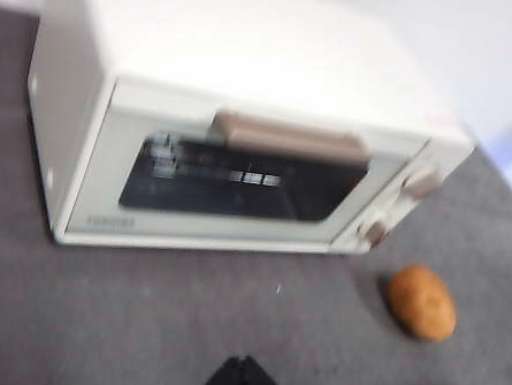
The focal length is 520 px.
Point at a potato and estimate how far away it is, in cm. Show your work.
Position in the image: (421, 303)
Opposite edges: (395, 274), (452, 332)
Apparent size = sqrt((452 - 395)**2 + (332 - 274)**2) = 81 px
True size ~ 9.0 cm
Depth = focal length * true size / apparent size = 520 * 9.0 / 81 = 57.8 cm
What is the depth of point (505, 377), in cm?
64.9
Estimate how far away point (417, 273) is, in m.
0.61
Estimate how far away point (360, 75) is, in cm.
46.4
